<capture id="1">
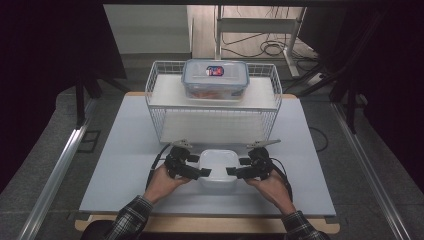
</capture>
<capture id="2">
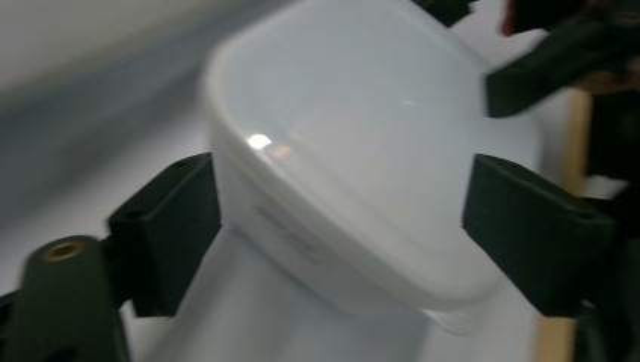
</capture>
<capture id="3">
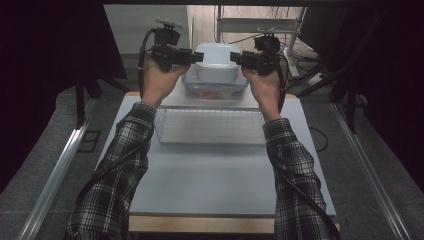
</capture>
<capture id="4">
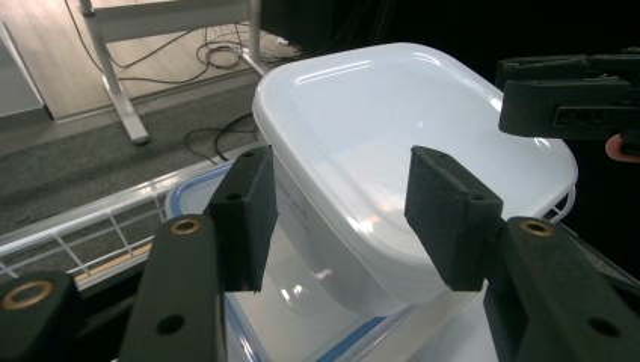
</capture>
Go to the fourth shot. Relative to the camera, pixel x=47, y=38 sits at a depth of 172.3 centimeters.
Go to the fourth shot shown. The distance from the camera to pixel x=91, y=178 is 122.9 centimeters.
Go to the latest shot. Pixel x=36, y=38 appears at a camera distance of 170.7 centimeters.
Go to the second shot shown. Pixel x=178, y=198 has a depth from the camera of 7.8 centimeters.
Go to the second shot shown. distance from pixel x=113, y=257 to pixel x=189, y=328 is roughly 6.2 centimeters
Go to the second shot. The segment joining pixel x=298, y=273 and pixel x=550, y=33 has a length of 13.5 centimeters.
